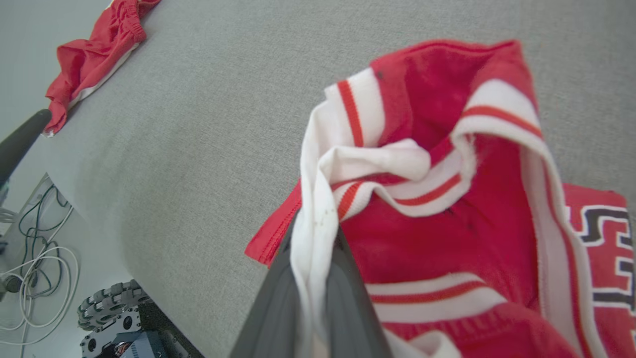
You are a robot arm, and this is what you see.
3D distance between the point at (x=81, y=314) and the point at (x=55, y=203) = 25.8 inches.
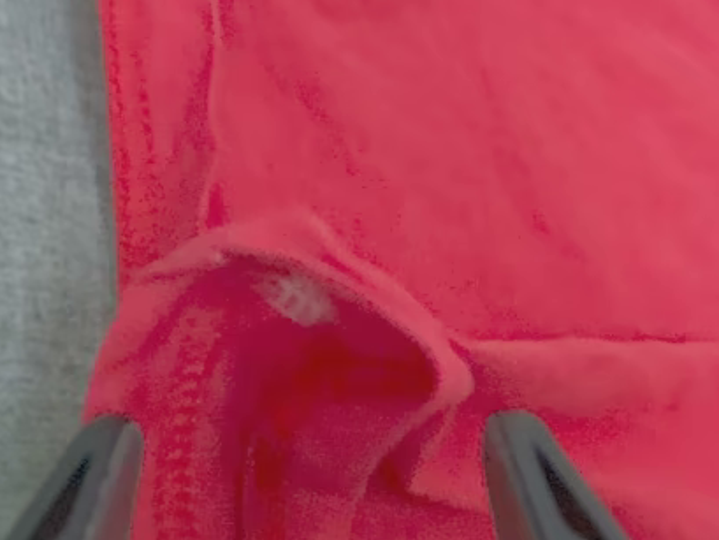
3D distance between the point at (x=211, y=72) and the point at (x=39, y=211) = 1.5 inches.
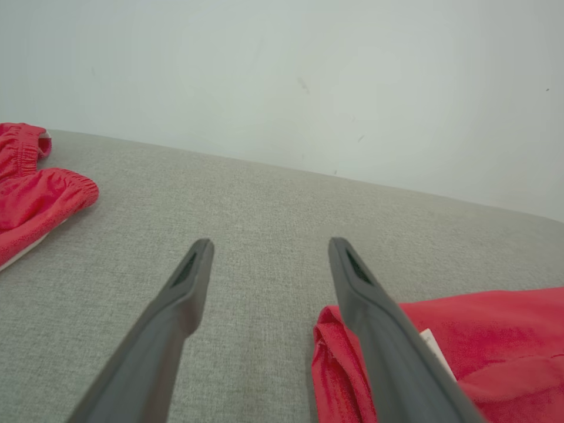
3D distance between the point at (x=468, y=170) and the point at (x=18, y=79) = 42.4 inches.
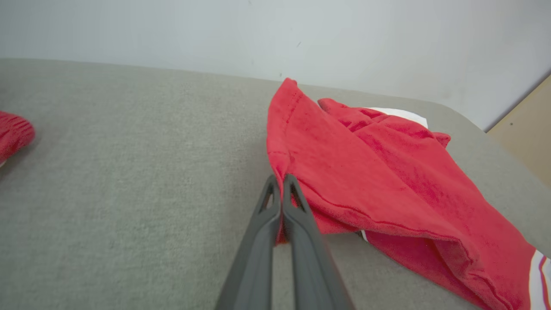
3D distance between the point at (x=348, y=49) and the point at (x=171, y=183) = 26.3 inches.
